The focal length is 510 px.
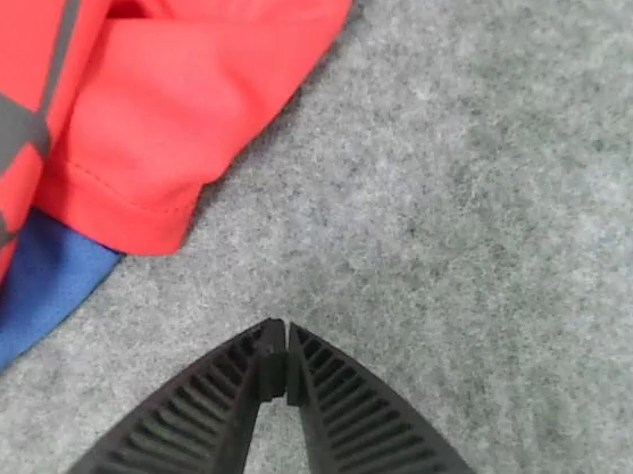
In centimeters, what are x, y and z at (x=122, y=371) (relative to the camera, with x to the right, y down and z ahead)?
(-7.0, 4.8, 18.4)

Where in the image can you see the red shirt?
(183, 102)

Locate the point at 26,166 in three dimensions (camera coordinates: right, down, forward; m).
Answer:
(-0.083, -0.020, 0.146)

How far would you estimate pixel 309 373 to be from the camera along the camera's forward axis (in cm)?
11.0

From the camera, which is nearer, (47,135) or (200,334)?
(47,135)

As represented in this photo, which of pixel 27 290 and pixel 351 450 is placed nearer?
pixel 351 450

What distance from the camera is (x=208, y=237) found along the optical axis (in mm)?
192

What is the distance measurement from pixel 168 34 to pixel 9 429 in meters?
0.15

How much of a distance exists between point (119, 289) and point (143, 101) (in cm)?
7.0

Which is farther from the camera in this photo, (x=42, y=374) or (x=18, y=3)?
(x=42, y=374)

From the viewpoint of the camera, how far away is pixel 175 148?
16.2 centimetres

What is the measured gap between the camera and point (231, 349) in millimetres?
118

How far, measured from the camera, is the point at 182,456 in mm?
81

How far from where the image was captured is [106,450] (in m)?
0.08

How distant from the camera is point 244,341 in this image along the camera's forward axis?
0.12 metres

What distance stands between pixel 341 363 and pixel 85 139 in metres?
0.10

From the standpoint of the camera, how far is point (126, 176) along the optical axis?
162mm

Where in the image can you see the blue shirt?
(23, 306)
